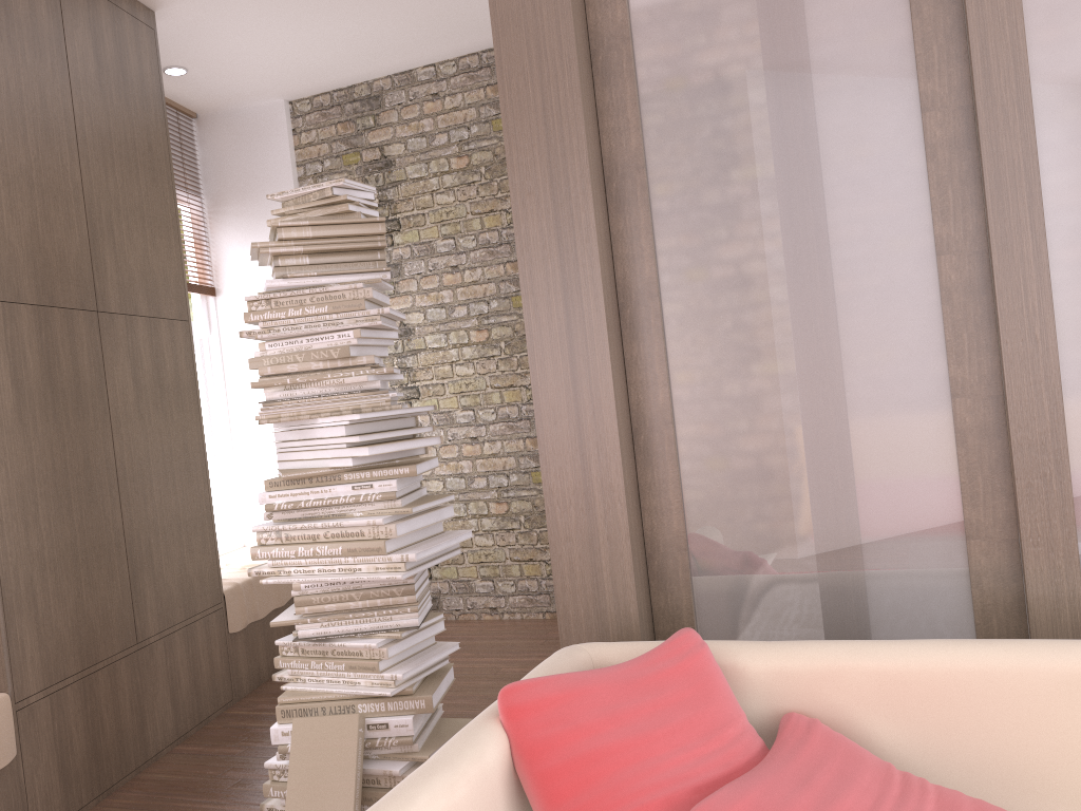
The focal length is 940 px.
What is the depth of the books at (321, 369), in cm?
322.3
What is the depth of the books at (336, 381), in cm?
322.7
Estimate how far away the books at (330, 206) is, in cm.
321.8
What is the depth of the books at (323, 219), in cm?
321.6
